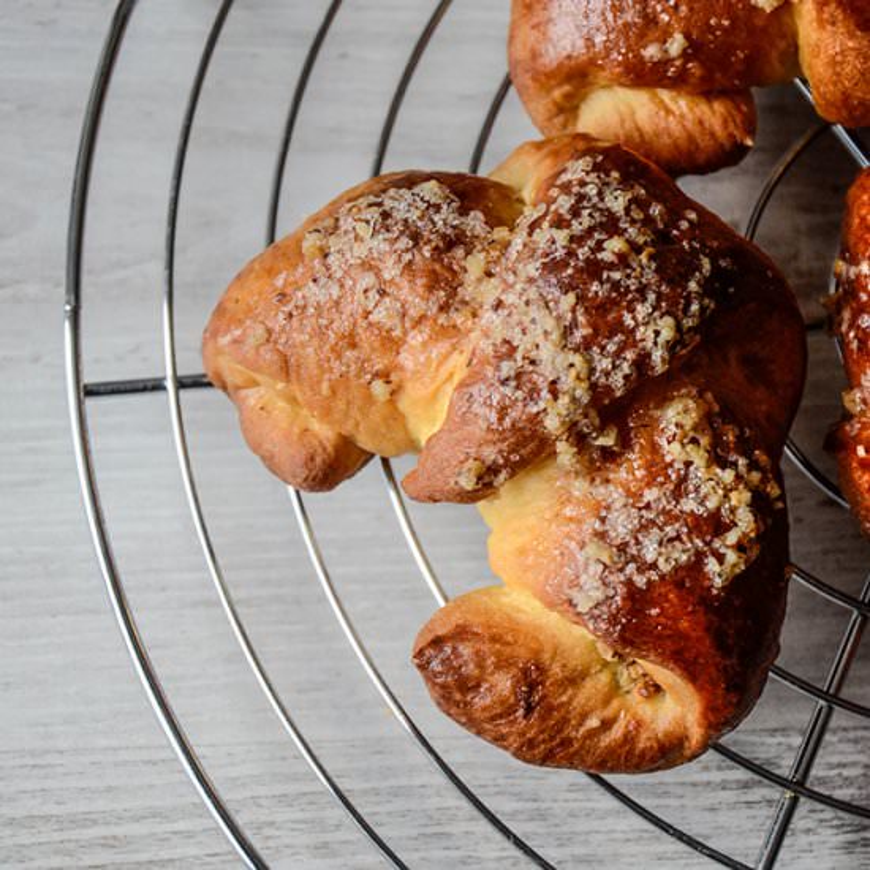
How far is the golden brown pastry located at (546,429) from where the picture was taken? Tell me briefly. I'd say 30.4 cm.
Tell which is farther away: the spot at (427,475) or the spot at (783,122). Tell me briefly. The spot at (783,122), I'd say.
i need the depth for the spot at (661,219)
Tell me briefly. About 31.4 cm from the camera.
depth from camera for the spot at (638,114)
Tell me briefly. Estimated at 34.1 cm.
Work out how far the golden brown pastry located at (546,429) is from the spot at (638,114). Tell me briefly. Somewhere around 7.4 cm.
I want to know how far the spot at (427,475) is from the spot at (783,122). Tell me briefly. Best guess: 12.9 cm.
